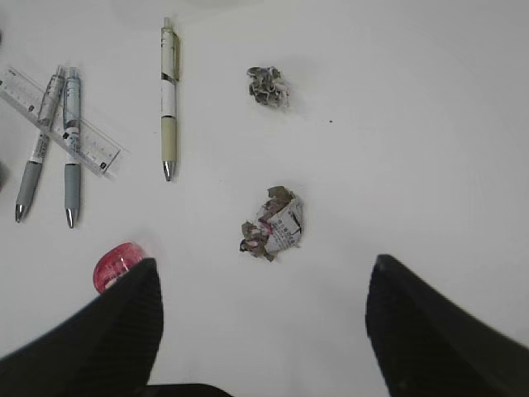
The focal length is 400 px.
**Question:** Identify whether the paper at (276, 231) is left or right of the gripper in the image.
**Answer:** Right.

**Question:** In gripper-forward terms, how far away is the paper at (276, 231) from the tips?
**Answer:** 0.15 m.

